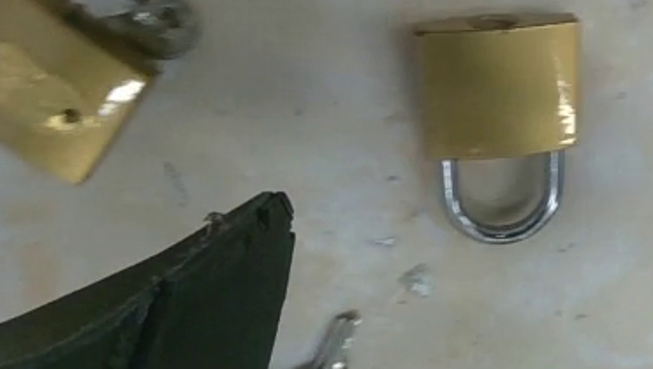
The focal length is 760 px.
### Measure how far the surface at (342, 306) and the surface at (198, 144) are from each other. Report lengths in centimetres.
~5.6 centimeters.

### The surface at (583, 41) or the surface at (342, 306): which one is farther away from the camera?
The surface at (342, 306).

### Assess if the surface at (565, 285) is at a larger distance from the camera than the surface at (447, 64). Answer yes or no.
Yes.

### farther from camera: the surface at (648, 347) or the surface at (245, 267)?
The surface at (648, 347).

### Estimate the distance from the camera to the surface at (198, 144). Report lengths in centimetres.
~18.8 centimeters.

